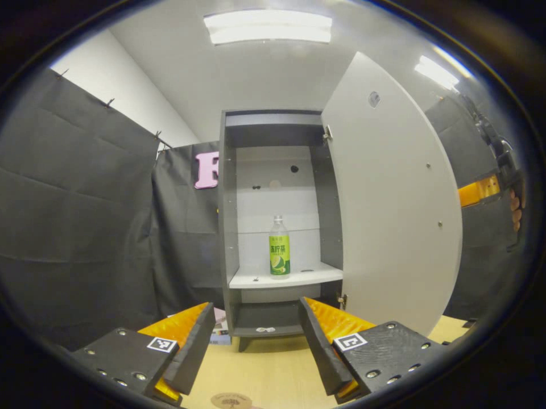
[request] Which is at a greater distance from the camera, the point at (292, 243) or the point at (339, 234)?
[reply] the point at (292, 243)
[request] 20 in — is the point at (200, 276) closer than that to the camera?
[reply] no
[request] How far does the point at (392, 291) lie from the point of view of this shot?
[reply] 10.2 in
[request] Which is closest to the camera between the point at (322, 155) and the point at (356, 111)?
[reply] the point at (356, 111)
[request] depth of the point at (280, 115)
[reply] 24.8 in
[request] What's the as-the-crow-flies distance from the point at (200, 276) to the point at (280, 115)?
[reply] 43.3 in
